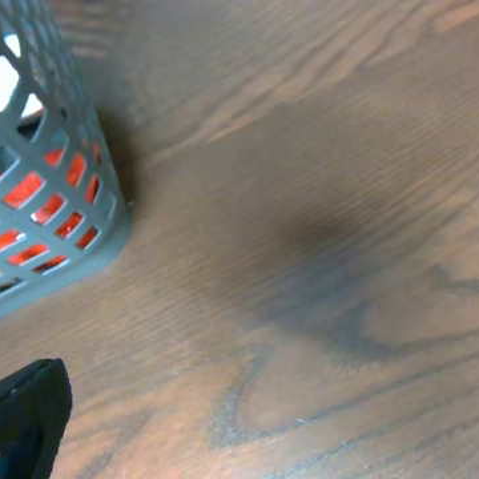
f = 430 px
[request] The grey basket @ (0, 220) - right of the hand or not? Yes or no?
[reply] No.
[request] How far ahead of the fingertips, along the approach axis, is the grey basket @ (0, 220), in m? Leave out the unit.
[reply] 0.132
